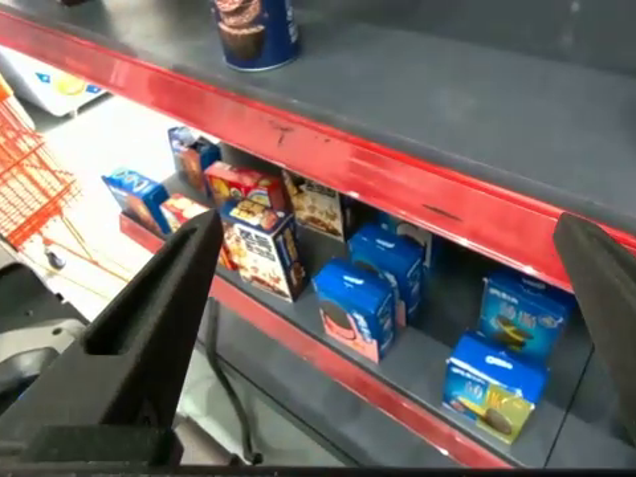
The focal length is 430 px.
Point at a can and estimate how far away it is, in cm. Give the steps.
Pixel: (259, 31)
Edge pixels: (220, 35), (297, 35)
Apparent size = 297 - 220 = 77 px
Actual size ~ 5.5 cm
Depth = focal length * actual size / apparent size = 430 * 5.5 / 77 = 30.7 cm
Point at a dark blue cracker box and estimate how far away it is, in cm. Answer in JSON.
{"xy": [493, 384], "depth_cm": 40.6}
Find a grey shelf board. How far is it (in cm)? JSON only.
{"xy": [520, 92], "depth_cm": 26.4}
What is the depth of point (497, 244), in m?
0.230
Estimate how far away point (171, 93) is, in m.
0.373
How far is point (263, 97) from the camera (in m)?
0.309
